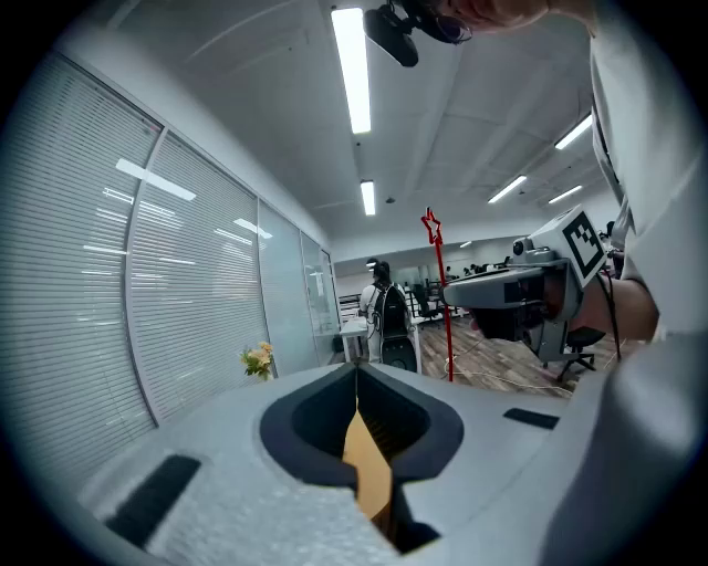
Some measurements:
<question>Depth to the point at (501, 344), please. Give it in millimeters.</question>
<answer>The point at (501, 344) sits about 1985 millimeters away.</answer>
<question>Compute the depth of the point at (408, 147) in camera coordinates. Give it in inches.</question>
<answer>Roughly 86.7 inches.</answer>
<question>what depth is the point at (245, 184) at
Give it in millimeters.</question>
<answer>It's roughly 1244 millimeters from the lens.</answer>
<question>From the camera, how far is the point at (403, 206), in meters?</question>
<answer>Roughly 3.871 meters.</answer>
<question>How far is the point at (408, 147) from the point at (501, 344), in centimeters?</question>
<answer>Close to 343.5 centimeters.</answer>
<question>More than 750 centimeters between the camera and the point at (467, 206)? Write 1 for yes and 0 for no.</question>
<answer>0</answer>
